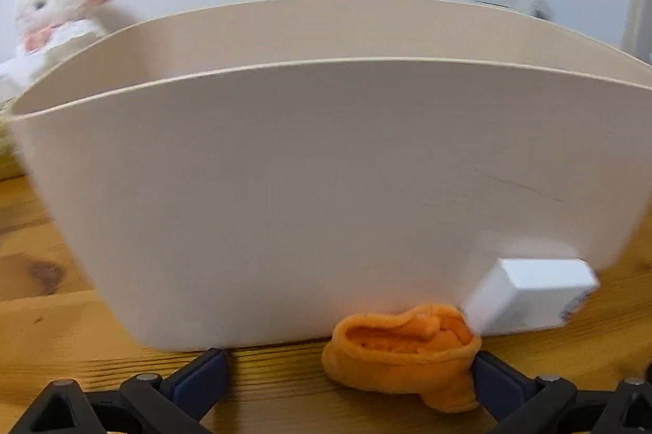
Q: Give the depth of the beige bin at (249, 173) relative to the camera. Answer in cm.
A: 9.2
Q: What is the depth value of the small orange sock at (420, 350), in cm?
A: 13.7
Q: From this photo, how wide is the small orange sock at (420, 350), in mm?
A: 33
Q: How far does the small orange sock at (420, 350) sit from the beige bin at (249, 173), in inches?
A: 3.4
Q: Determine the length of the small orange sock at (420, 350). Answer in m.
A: 0.051
